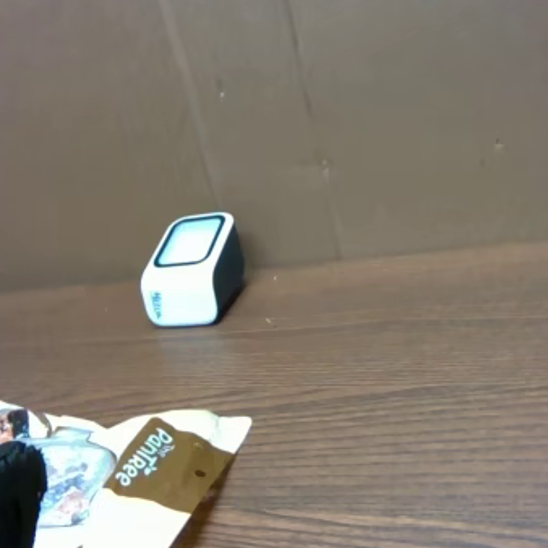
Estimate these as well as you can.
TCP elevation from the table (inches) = 7.4
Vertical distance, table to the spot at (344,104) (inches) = 7.2
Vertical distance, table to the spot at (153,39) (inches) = 11.5
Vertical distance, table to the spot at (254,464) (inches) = 0.0
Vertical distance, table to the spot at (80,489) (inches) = 0.7
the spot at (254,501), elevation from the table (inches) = 0.0
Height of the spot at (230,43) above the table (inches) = 10.6
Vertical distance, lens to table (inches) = 10.1
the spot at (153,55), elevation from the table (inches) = 10.9
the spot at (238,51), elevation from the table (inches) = 10.2
